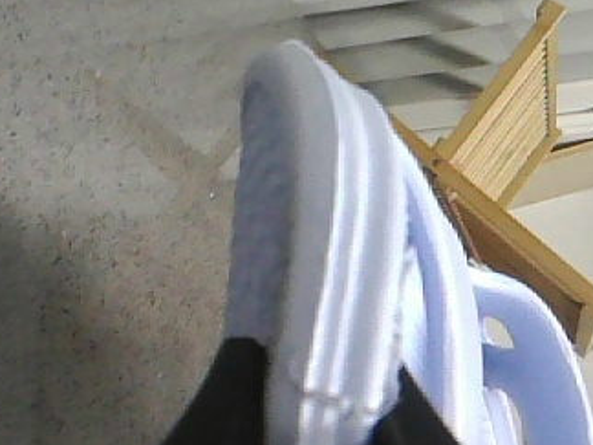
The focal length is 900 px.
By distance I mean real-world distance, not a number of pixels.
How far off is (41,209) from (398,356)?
0.34 metres

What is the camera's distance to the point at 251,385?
0.325 ft

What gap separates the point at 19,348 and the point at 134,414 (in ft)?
0.38

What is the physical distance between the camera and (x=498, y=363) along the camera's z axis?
0.698ft

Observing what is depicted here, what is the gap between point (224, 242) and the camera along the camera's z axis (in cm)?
65.6

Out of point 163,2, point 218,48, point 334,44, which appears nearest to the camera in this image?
point 163,2

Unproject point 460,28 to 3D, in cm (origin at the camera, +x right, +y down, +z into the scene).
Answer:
(19.3, -22.8, 104.6)

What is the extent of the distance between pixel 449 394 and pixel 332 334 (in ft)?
0.15

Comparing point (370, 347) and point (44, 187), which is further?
point (44, 187)

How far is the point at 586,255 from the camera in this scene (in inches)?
69.41

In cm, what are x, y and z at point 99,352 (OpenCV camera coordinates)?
(-9.8, 6.4, 45.8)

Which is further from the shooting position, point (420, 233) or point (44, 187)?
point (44, 187)

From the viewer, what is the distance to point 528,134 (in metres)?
1.12

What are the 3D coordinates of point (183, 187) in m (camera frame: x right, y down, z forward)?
(-0.073, -0.023, 0.587)

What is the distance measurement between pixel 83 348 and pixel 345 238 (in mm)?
362

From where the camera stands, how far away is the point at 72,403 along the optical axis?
42.9 centimetres

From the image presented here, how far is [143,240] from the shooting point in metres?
0.52

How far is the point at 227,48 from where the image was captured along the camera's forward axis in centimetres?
70.0

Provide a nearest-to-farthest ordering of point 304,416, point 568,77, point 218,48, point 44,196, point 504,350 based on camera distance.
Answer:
point 304,416, point 504,350, point 44,196, point 218,48, point 568,77

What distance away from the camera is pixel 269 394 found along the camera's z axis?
9.7 cm

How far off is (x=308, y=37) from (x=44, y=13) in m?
0.57

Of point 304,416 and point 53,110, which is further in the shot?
point 53,110

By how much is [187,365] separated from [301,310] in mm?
480
